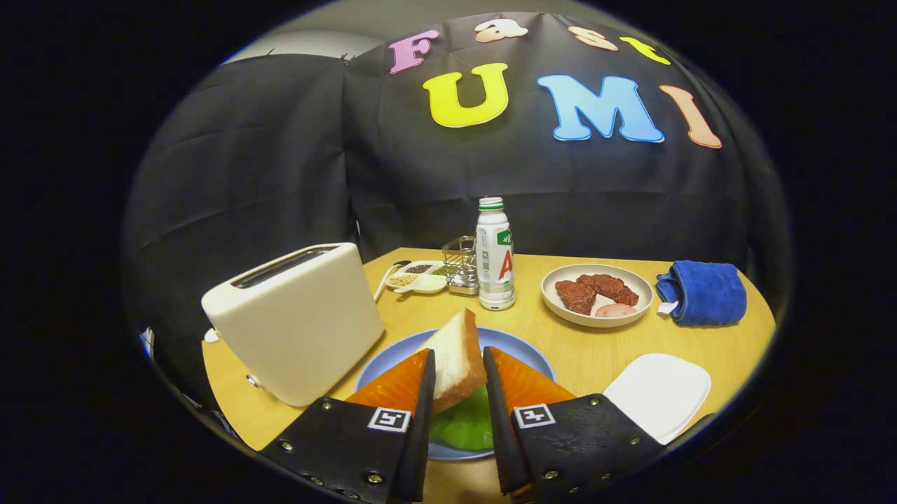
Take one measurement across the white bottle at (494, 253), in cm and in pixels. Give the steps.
Actual size ≈ 6.0 cm
Edge pixels: (475, 254), (513, 253)
Size in pixels = √((513 - 475)² + (254 - 253)²) = 38 px
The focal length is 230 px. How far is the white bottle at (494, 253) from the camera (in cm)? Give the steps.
Depth = focal length · actual size / size in pixels = 230 · 6.0 / 38 = 36.3 cm
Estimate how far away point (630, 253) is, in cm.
51.9
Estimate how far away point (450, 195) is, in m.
0.732
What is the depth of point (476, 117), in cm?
59.4
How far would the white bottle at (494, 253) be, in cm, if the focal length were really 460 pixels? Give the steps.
Depth = focal length · actual size / size in pixels = 460 · 6.0 / 38 = 72.6 cm
